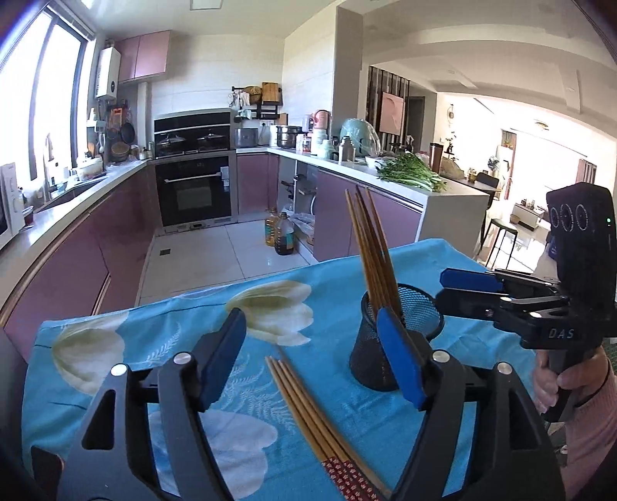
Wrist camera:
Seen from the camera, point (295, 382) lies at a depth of 24 cm.
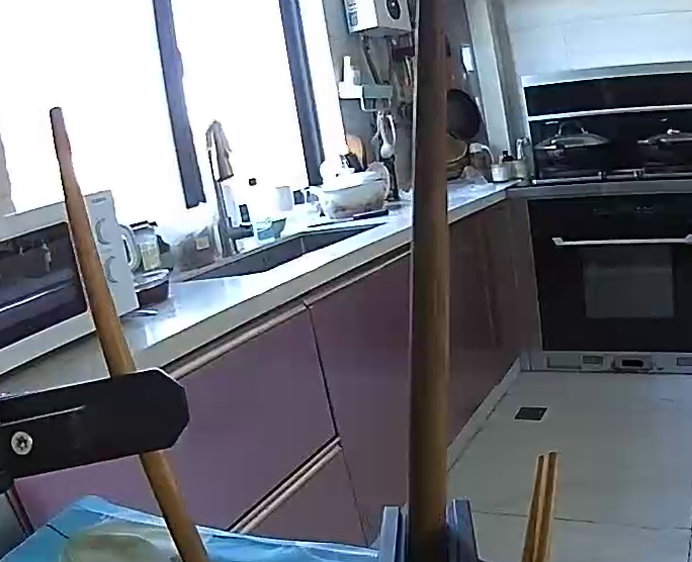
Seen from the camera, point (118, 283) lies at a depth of 112 cm.
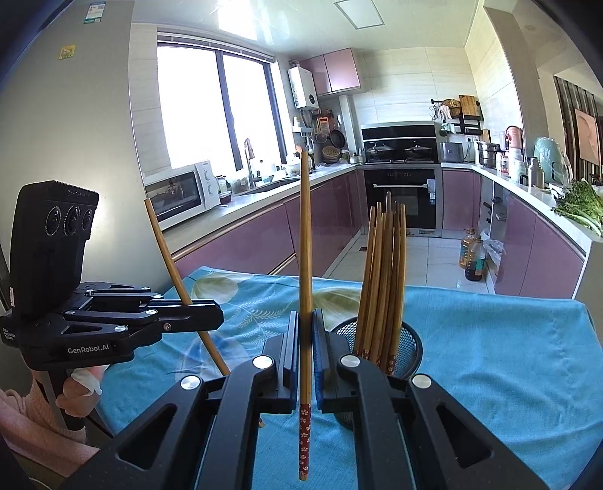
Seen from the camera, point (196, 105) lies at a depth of 132 cm.
